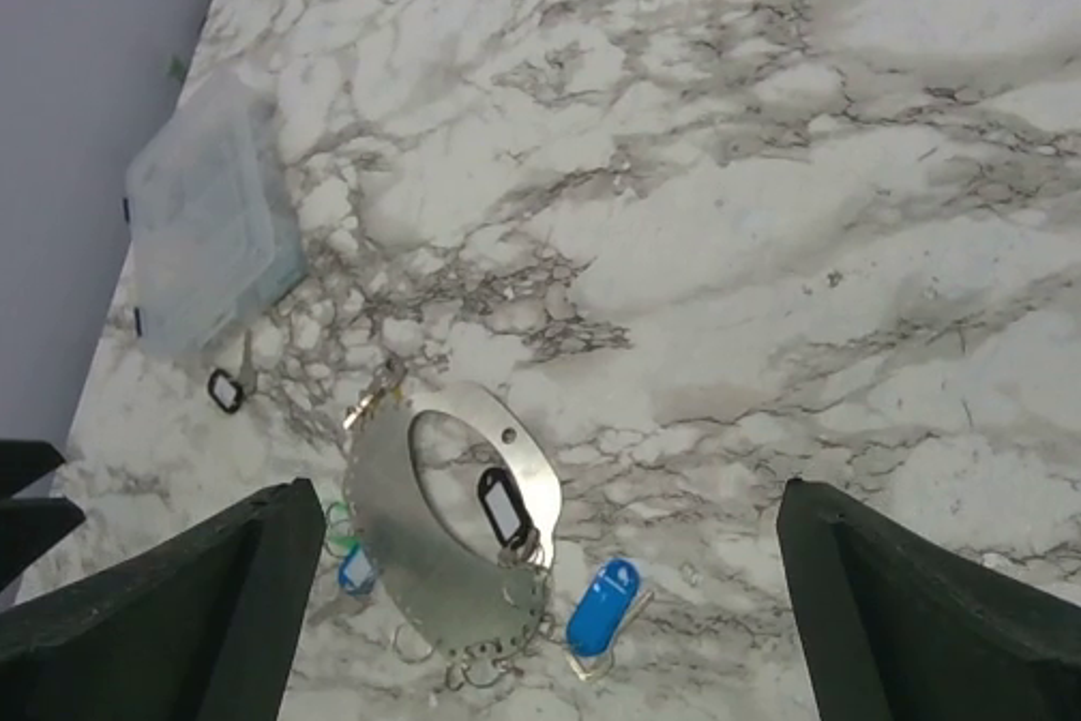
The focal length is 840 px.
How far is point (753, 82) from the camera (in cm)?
42.0
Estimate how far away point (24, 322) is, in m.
0.742
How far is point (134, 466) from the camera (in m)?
0.654
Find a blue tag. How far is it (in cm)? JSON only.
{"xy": [605, 601], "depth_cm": 38.8}
